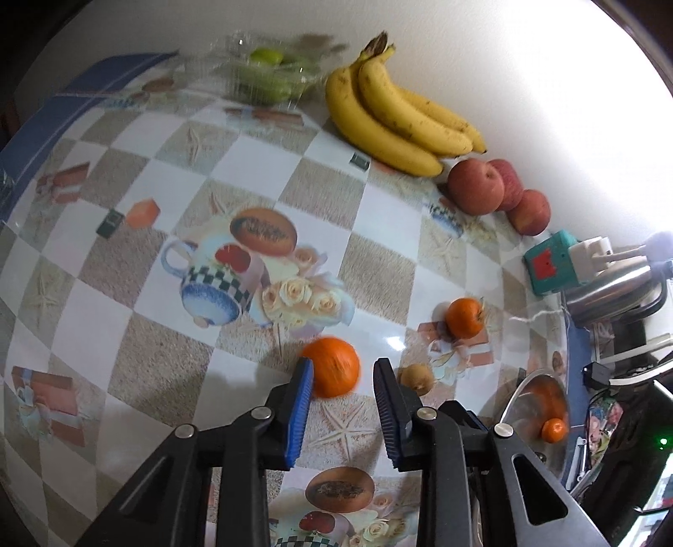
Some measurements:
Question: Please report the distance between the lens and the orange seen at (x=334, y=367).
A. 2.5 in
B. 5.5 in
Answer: B

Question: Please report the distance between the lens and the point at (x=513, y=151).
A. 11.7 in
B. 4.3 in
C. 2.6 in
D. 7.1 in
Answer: A

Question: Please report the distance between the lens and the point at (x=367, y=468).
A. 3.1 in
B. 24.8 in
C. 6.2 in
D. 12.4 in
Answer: C

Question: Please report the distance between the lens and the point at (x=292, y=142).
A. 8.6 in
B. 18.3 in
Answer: A

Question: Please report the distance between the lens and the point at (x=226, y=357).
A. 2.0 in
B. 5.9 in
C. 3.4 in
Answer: B

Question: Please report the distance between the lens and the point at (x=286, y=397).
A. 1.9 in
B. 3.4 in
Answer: B

